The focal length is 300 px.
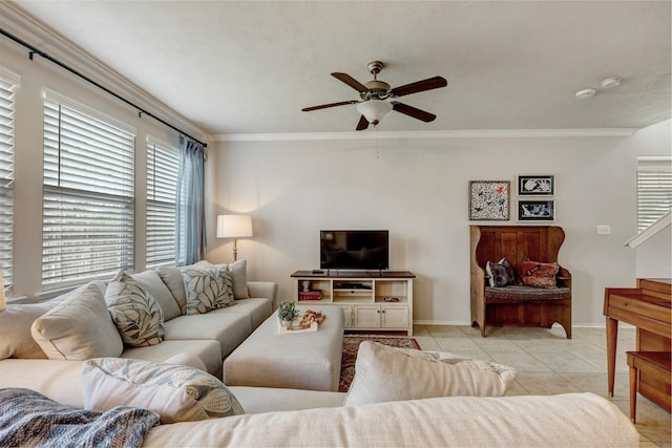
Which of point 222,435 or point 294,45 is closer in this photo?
point 222,435

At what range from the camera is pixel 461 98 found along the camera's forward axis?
292cm

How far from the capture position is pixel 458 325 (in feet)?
12.7

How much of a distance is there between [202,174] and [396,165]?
8.31 feet

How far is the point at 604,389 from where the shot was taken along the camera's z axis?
7.75 feet

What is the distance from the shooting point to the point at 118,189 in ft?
8.84

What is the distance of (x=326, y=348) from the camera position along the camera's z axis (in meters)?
1.95

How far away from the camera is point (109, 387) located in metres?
0.74

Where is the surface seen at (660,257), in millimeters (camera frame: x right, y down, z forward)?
(3951, 408, 3686)

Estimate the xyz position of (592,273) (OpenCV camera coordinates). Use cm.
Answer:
(326, 63, 385)

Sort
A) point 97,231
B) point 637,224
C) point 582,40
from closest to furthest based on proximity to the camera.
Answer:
point 582,40 → point 97,231 → point 637,224

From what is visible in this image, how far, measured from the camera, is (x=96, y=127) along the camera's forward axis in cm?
247

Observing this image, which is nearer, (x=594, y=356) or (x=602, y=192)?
(x=594, y=356)

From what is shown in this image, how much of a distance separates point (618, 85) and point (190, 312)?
14.1 feet

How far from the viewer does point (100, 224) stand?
2498mm

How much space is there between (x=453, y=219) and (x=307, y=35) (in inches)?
113

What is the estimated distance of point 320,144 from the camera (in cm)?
407

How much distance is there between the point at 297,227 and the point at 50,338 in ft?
9.37

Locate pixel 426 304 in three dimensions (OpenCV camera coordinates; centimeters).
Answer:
(118, 105, 395)

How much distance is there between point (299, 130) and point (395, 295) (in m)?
2.47

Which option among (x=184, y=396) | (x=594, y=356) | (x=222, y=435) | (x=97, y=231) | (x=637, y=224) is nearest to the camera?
(x=222, y=435)

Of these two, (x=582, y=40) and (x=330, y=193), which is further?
(x=330, y=193)

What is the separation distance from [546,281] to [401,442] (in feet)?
12.4
